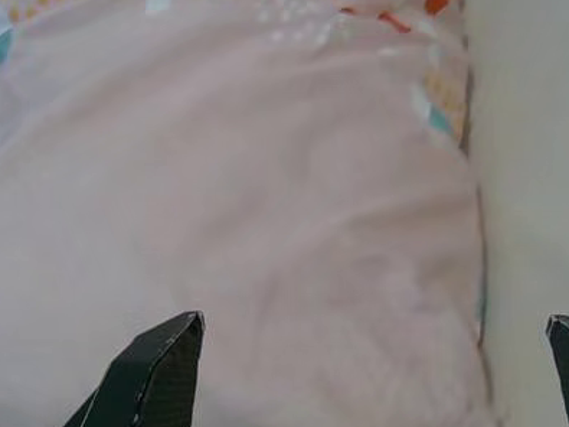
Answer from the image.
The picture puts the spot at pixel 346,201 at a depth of 12 inches.
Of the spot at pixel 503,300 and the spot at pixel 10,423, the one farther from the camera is the spot at pixel 503,300.
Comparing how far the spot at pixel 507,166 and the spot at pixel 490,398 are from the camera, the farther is the spot at pixel 507,166.
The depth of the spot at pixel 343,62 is 14 inches.
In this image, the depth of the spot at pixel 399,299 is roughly 11 inches.
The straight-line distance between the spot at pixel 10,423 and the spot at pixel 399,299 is 7 inches.
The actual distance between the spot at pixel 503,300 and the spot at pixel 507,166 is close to 4 inches.
